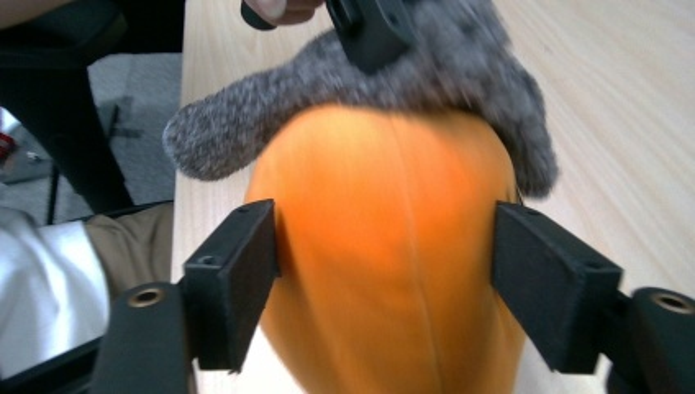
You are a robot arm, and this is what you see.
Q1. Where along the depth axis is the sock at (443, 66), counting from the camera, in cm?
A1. 10.5 cm

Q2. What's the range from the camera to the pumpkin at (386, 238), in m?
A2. 0.083 m

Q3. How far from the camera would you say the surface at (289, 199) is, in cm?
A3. 9.4 cm

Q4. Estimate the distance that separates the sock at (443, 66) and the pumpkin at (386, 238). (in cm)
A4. 5.6 cm

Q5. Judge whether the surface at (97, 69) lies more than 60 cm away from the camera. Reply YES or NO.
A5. YES

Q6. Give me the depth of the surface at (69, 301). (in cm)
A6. 26.9 cm

